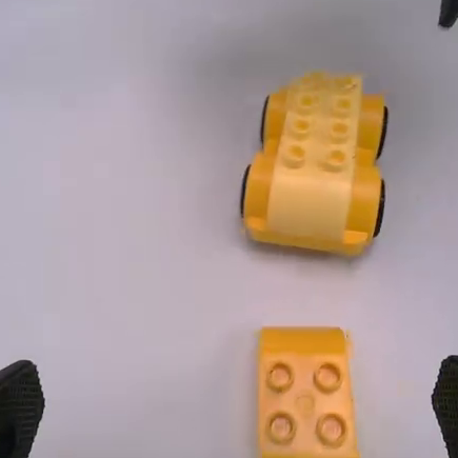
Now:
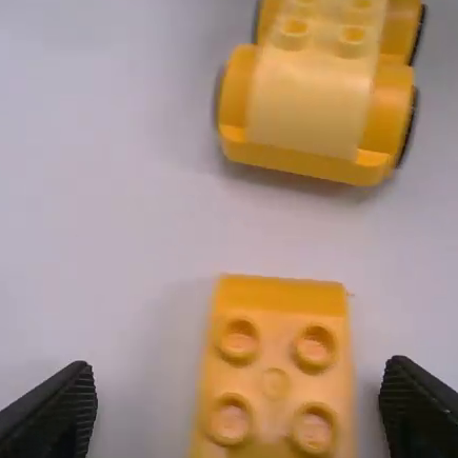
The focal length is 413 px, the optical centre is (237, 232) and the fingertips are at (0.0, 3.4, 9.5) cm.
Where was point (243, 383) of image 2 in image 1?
[285, 403]
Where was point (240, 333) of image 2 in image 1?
[279, 370]
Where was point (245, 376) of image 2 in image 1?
[286, 398]
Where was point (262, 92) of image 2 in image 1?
[276, 198]
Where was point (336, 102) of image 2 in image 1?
[328, 203]
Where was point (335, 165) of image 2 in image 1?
[329, 243]
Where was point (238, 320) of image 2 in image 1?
[277, 363]
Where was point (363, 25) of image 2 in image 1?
[342, 145]
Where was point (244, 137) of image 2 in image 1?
[265, 227]
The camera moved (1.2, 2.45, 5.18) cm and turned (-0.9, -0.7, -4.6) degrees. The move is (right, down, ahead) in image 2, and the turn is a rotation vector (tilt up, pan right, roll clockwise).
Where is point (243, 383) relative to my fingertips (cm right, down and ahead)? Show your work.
Same point in image 1: (285, 403)
Lens distortion: small
Corrected for the turn = (285, 403) rotated by (0.9, 0.7, 4.6) degrees = (276, 399)
Disparity in x = 276 - 243 = 33 px
Pixels from centre = 276 - 237 = 39 px
Depth = (focal length * move right - pixels from centre * move ahead) / disparity = (413 * 1.2 - 39 * 5.18) / 33 = (495.6 - 202.02) / 33 = 293.58 / 33 = 8.9 cm
Right of the camera = (x - centre x) * depth / focal length = (243 - 237) * 8.9 / 413 = 0.1 cm
Down from the camera = (y - centre y) * depth / focal length = (383 - 232) * 8.9 / 413 = 3.3 cm
From the fingertips = (right, down, depth) - fingertips = (0.1, 3.3, 8.9) - (0.0, 3.4, 9.5) = (0.1, -0.1, -0.6) cm
Would closing now pinch that exact spot? yes
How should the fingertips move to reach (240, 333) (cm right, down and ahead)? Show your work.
Same point in image 1: (279, 370)
Lens distortion: small
Corrected for the turn = (279, 370) rotated by (0.9, 0.7, 4.6) degrees = (273, 366)
Disparity in x = 273 - 240 = 33 px
Pixels from centre = 273 - 237 = 36 px
Depth = (focal length * move right - pixels from centre * move ahead) / disparity = (413 * 1.2 - 36 * 5.18) / 33 = (495.6 - 186.48) / 33 = 309.12 / 33 = 9.4 cm
Right of the camera = (x - centre x) * depth / focal length = (240 - 237) * 9.4 / 413 = 0.1 cm
Down from the camera = (y - centre y) * depth / focal length = (333 - 232) * 9.4 / 413 = 2.3 cm
From the fingertips = (right, down, depth) - fingertips = (0.1, 2.3, 9.4) - (0.0, 3.4, 9.5) = (0.1, -1.1, -0.1) cm
Would closing now pinch that exact spot? maybe
